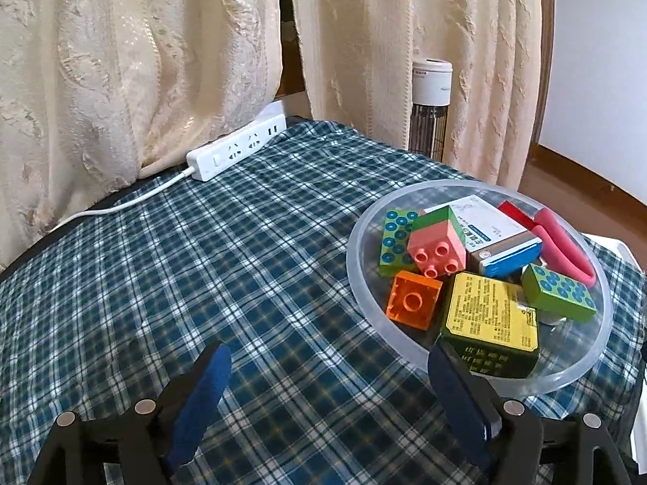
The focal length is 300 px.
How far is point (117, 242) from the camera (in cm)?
31.7
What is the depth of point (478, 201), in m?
0.27
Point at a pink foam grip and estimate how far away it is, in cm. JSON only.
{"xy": [561, 254], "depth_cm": 18.9}
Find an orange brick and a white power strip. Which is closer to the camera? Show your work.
Orange brick: pixel (413, 298), depth ~ 19.9 cm
White power strip: pixel (226, 151), depth ~ 41.1 cm
Compare the depths: 19.9 < 41.1
Answer: orange brick
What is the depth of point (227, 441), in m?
0.16
